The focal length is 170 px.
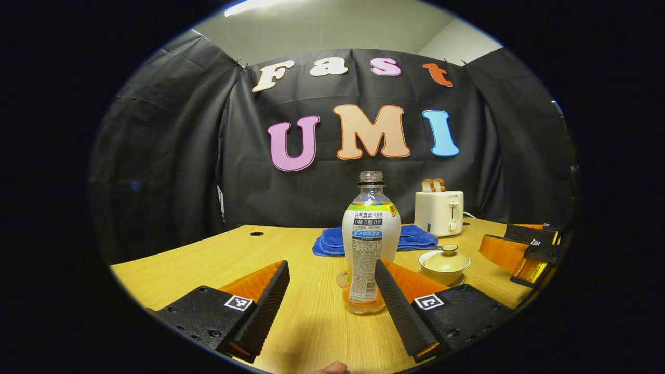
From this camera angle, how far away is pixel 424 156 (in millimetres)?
738

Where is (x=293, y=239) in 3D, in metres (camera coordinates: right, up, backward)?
(-0.131, -0.184, -0.524)

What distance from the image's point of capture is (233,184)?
0.683 m

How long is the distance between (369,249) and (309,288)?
6.78 inches

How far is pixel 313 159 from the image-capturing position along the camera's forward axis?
755mm

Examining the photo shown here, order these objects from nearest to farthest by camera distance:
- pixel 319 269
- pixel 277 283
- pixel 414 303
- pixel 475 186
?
pixel 414 303
pixel 277 283
pixel 319 269
pixel 475 186

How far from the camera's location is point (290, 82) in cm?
75.3

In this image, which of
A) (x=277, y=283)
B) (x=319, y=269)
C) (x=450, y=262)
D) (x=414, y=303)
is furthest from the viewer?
(x=319, y=269)

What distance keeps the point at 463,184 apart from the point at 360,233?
830mm

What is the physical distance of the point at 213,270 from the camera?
0.236 meters

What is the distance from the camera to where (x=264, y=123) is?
75.2cm

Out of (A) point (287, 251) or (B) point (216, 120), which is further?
(B) point (216, 120)

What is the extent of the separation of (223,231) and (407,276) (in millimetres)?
830

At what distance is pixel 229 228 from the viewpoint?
26.83 inches

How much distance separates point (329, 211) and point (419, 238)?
1.454 feet

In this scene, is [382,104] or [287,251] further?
[382,104]

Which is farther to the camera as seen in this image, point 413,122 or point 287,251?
point 413,122

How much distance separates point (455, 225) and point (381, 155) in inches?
19.26

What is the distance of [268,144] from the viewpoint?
2.472 ft

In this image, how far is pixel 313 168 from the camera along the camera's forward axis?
756mm

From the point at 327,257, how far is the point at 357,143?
592 millimetres

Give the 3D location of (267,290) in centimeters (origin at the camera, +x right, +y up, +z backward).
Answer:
(-4.1, -7.3, -8.2)

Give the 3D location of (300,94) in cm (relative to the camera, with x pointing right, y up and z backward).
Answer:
(-17.4, 59.4, -75.1)
